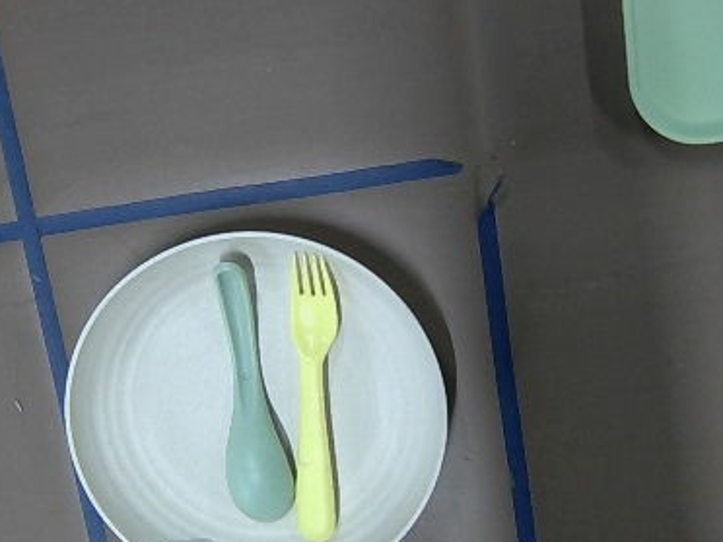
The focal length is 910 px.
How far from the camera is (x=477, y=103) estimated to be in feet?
1.507

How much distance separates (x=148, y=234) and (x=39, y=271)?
0.206 feet

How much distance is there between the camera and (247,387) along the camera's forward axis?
0.488m

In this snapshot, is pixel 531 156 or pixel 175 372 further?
pixel 175 372

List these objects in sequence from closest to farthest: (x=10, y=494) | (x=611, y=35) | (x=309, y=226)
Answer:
1. (x=611, y=35)
2. (x=309, y=226)
3. (x=10, y=494)

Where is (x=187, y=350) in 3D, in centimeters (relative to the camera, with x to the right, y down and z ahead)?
(-9.3, 4.3, 49.6)

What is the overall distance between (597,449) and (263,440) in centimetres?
18.2

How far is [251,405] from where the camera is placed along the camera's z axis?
1.606 ft

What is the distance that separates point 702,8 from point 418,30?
14.1 cm

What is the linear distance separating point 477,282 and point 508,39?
12.5cm

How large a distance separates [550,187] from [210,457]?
0.777ft

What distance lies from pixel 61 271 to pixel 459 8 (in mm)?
250

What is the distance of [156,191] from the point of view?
0.482m

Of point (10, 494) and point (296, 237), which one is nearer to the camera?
point (296, 237)

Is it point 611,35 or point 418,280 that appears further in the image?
point 418,280

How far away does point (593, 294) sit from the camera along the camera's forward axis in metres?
0.475

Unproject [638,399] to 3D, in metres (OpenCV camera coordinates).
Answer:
(0.150, 0.069, 0.484)

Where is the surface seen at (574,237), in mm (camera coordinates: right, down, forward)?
(111, -17, 470)

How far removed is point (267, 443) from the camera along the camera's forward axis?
495mm

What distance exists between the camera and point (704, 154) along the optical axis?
1.497 ft

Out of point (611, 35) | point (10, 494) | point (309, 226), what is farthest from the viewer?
point (10, 494)

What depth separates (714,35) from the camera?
44.3 cm

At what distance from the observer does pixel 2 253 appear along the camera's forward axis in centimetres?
49.3
